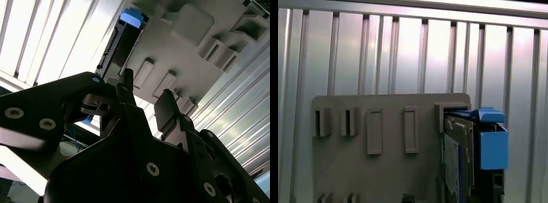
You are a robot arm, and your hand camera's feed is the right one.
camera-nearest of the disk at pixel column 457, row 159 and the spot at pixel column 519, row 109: The disk at pixel column 457, row 159
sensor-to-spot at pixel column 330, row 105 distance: 30.8 centimeters
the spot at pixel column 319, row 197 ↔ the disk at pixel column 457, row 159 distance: 18.7 centimeters
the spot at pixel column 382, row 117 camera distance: 30.8 centimeters
